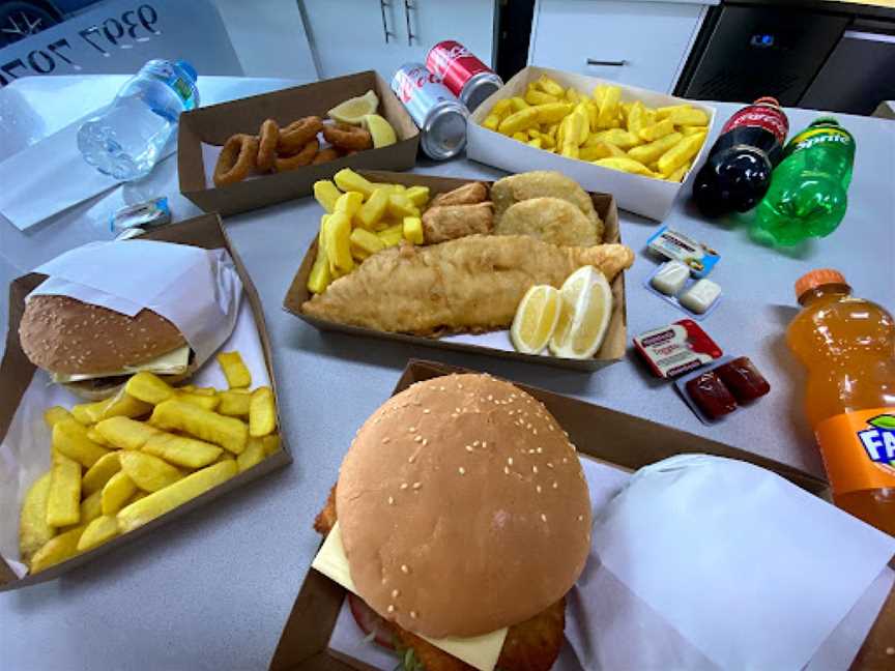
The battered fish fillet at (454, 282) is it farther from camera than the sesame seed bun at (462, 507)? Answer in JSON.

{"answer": true}

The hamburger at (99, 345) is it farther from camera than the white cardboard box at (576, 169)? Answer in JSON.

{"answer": false}

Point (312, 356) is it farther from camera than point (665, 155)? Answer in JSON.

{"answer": false}

